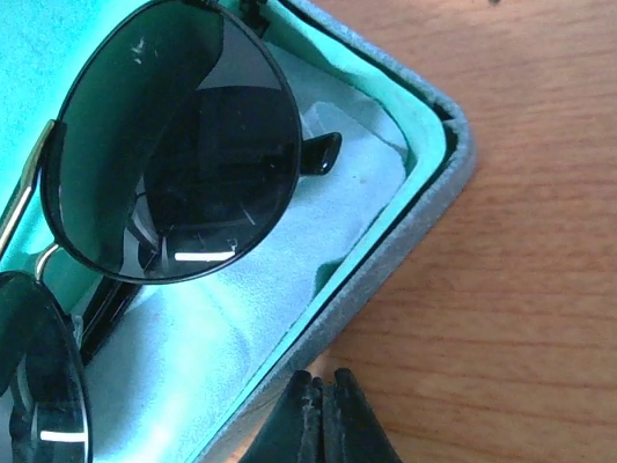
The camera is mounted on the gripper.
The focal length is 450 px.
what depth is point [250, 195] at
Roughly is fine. 9 cm.
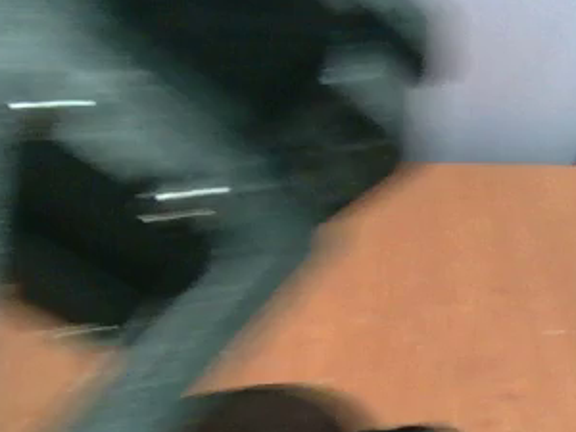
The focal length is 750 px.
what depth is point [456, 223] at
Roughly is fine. 61 cm.
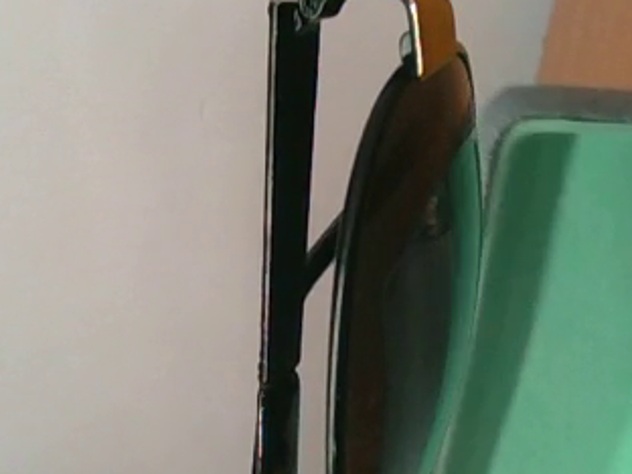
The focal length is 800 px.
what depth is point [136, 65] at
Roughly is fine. 48 cm.
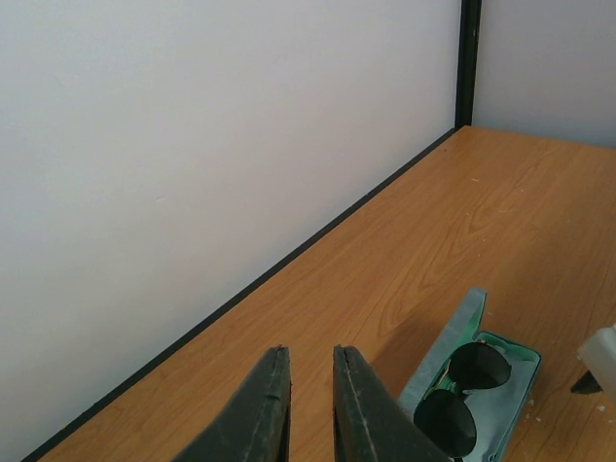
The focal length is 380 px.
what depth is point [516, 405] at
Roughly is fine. 37 cm.
